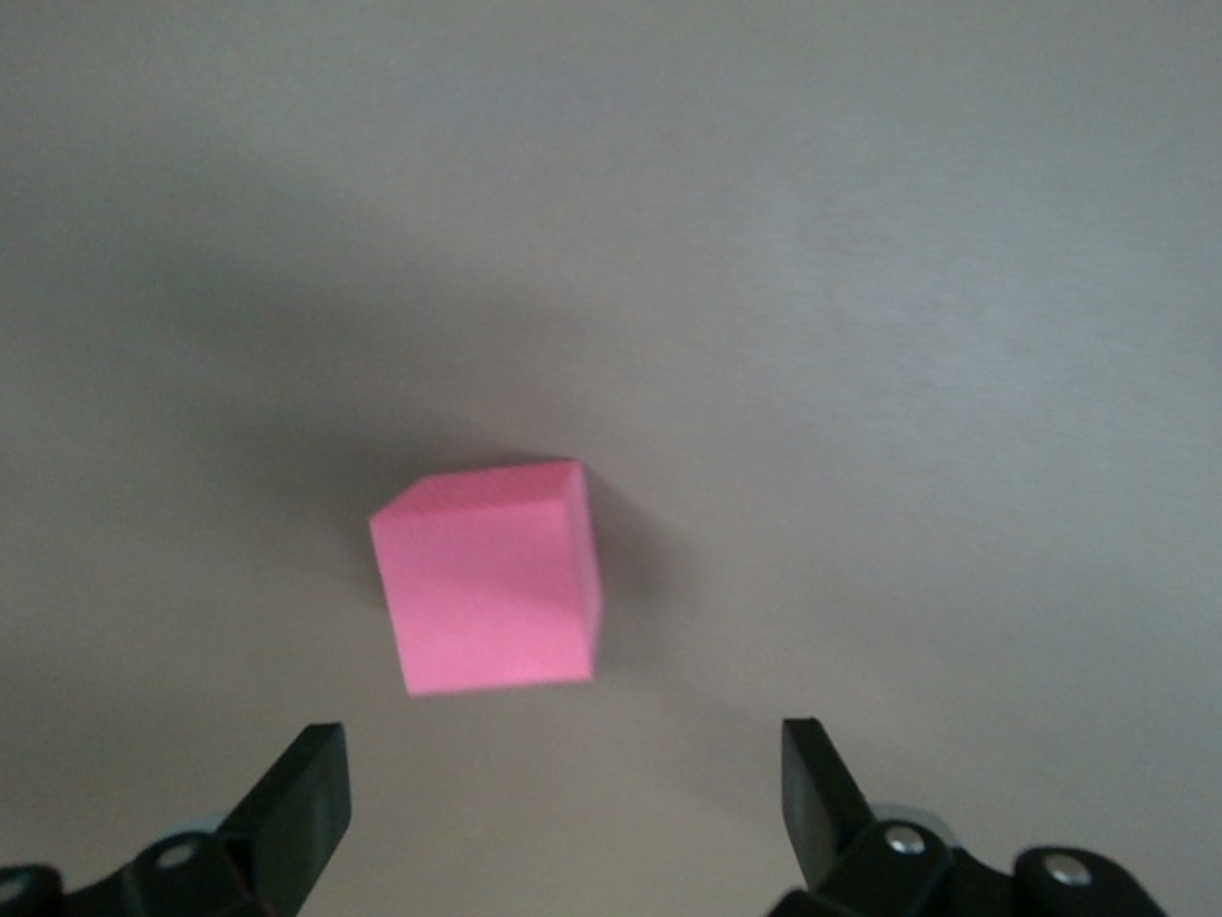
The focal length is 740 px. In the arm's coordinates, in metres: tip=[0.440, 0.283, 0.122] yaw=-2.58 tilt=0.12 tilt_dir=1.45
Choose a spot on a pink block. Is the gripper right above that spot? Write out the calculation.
Pink block: at (485, 553)
Going straight down, the gripper lands at: (596, 598)
Gap right in the image ≈ -0.033 m
Gap up in the image ≈ 0.019 m
Image right, in the arm's axes = (cos(yaw), sin(yaw)) = (cos(-2.58), sin(-2.58)) = (-0.846, -0.533)
Image up, in the arm's axes = (-sin(yaw), cos(yaw)) = (0.533, -0.846)
Move = gap right × image right + gap up × image up = -0.033 × (-0.846, -0.533) + 0.019 × (0.533, -0.846) = (0.038, 0.002) m
Goal = tip + move = (0.440, 0.283) + (0.038, 0.002) = (0.478, 0.285) m
Distance to move = √(0.038² + 0.002²) = 0.038 m
Lined up (within 0.02 m)? 0.038 ≥ 0.02, so no
